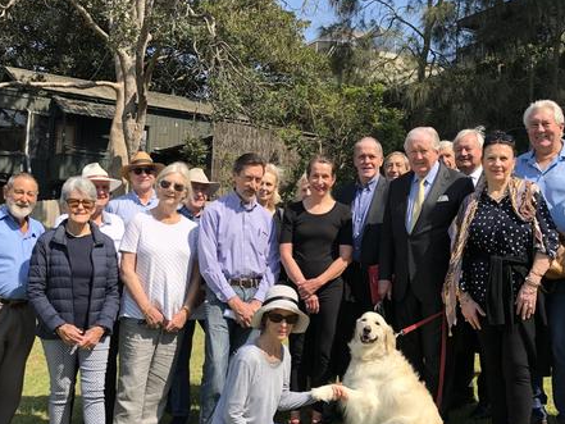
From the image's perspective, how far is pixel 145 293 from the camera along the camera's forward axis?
16.0ft

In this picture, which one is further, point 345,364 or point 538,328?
point 345,364

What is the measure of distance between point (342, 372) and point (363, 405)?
839 mm

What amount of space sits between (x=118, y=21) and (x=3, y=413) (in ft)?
39.9

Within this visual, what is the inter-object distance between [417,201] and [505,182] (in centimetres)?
72

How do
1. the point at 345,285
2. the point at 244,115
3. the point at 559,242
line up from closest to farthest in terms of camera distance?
the point at 559,242
the point at 345,285
the point at 244,115

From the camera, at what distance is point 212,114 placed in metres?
18.1

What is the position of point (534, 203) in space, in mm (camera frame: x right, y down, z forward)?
(1760, -63, 4343)

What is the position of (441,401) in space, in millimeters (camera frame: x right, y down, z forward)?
(1242, 1483, 4905)

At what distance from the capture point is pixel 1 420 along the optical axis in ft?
16.6

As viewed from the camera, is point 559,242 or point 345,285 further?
point 345,285

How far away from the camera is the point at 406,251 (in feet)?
15.8

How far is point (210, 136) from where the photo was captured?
2206 cm

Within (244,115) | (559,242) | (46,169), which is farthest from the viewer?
(46,169)

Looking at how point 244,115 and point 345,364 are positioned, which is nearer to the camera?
point 345,364

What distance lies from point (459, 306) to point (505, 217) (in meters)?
0.79

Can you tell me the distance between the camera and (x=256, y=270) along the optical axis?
5000 millimetres

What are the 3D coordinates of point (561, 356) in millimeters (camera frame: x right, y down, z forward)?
(2074, 1076, 4602)

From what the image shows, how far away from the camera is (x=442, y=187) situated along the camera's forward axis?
484 centimetres

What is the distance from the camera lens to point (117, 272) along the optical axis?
4.83 meters

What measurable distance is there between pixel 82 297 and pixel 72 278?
6.1 inches

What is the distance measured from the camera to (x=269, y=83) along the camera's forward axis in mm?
18082

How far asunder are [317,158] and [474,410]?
2.70 metres
